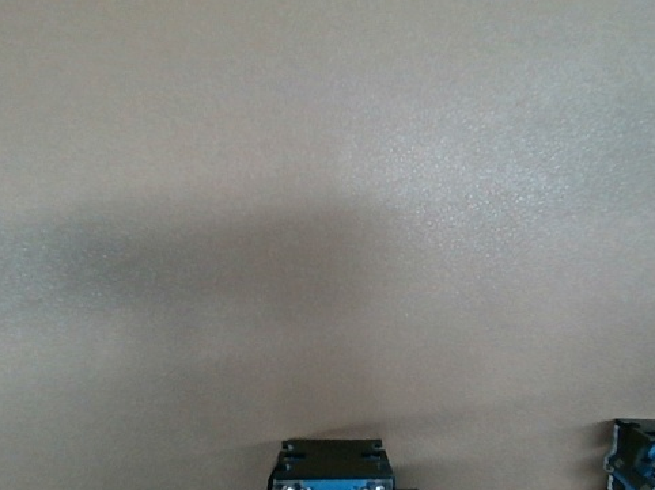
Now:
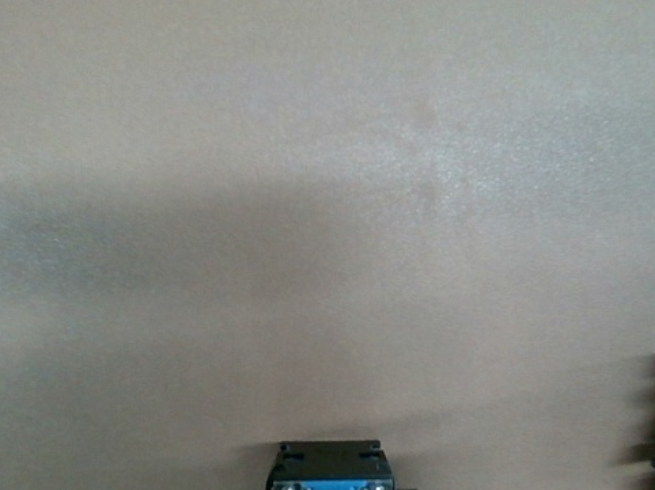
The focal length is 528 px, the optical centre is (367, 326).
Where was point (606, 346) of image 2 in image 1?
[541, 417]
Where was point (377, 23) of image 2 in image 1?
[284, 120]
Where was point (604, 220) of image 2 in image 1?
[528, 293]
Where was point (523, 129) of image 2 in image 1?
[437, 209]
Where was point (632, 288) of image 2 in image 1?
[564, 359]
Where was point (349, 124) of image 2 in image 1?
[265, 214]
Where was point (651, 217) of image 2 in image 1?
[579, 288]
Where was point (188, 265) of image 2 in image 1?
[124, 349]
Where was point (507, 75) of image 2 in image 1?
[416, 158]
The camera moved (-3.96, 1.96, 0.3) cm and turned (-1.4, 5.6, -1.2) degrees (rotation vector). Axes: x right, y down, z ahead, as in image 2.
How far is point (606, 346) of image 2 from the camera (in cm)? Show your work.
In image 1: (541, 417)
Lens distortion: small
Corrected for the turn = (541, 417) rotated by (1.4, -5.6, 1.2) degrees = (483, 405)
Parallax in x = 483 - 606 = -123 px
Pixels from centre = 483 - 367 = 116 px
Depth = (focal length · move right - pixels from centre · move ahead) / parallax = (528 · (-3.96) - 116 · 0.3) / (-123) = (-2090.88 - 34.8) / (-123) = -2125.68 / (-123) = 17.3 cm
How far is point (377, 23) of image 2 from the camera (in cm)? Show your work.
In image 1: (284, 120)
Lens distortion: small
Corrected for the turn = (284, 120) rotated by (1.4, -5.6, 1.2) degrees = (234, 98)
Parallax in x = 234 - 377 = -143 px
Pixels from centre = 234 - 367 = -133 px
Depth = (focal length · move right - pixels from centre · move ahead) / parallax = (528 · (-3.96) - (-133) · 0.3) / (-143) = (-2090.88 - (-39.9)) / (-143) = -2050.98 / (-143) = 14.3 cm
